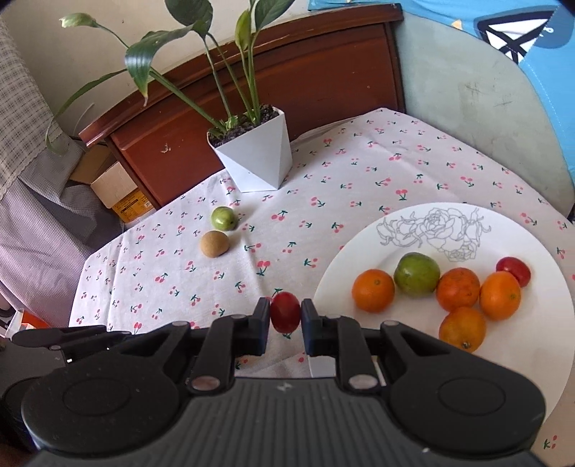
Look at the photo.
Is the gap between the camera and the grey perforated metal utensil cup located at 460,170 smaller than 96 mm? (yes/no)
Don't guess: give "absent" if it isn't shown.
absent
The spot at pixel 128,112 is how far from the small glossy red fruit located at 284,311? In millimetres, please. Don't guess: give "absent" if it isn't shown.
About 309 mm
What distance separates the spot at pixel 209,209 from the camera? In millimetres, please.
About 340 mm
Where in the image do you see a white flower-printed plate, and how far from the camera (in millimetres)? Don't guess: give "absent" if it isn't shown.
363,247, 202 mm
